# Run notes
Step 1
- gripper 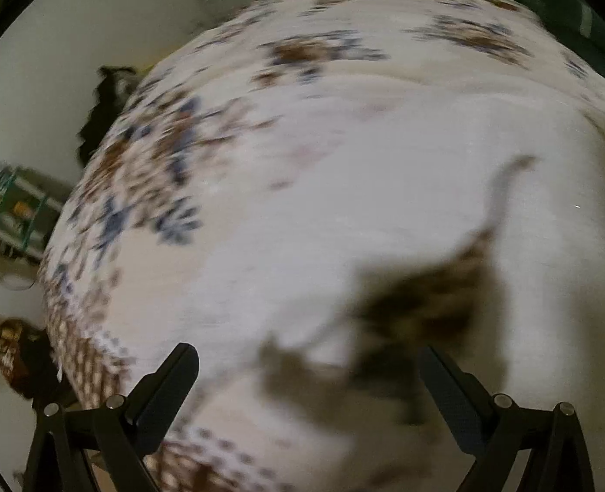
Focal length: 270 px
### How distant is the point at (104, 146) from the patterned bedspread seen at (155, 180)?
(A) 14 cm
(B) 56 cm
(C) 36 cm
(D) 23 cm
C

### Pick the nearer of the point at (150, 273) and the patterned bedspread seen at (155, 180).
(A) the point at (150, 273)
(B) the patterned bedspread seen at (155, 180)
A

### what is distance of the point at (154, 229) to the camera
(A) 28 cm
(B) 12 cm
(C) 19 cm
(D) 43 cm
A

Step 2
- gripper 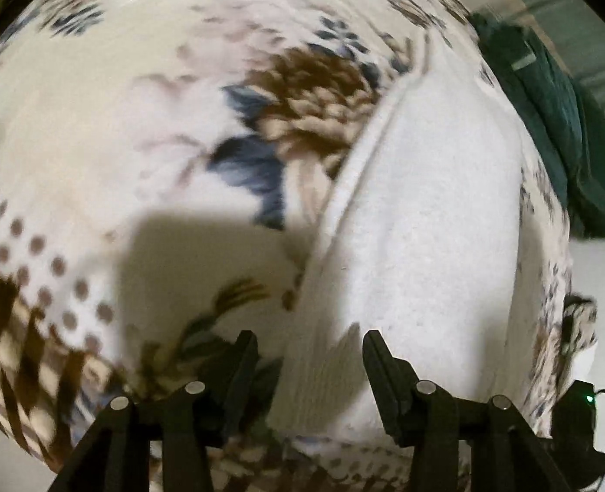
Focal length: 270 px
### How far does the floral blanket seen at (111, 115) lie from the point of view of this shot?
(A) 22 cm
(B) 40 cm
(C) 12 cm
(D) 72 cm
C

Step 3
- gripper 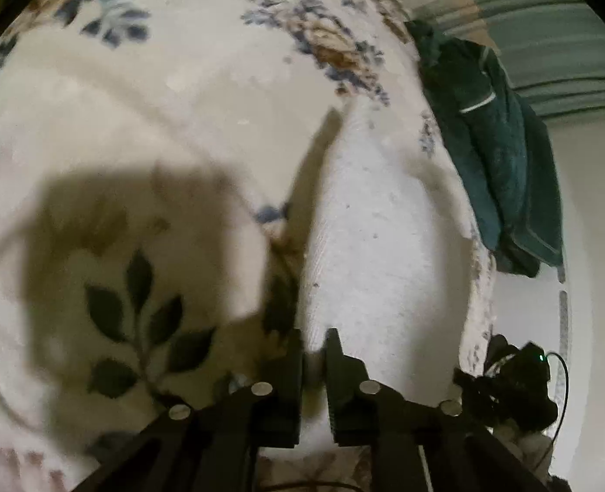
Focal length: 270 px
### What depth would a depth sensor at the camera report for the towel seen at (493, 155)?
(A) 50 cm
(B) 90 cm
A

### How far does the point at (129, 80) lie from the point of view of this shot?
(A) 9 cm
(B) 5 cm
A

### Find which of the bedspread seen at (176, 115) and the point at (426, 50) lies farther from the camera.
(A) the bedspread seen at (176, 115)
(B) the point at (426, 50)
B

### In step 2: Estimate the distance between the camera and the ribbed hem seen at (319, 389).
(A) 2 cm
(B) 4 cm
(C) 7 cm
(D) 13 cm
D

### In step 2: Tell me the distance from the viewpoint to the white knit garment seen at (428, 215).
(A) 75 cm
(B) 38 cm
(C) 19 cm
C

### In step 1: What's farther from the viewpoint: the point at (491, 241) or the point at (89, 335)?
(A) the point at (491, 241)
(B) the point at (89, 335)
B

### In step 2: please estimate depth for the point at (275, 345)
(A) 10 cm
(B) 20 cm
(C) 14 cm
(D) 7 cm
C

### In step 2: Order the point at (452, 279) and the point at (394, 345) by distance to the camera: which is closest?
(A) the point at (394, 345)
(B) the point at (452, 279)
A

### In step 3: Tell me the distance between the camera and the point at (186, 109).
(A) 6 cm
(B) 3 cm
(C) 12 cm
C

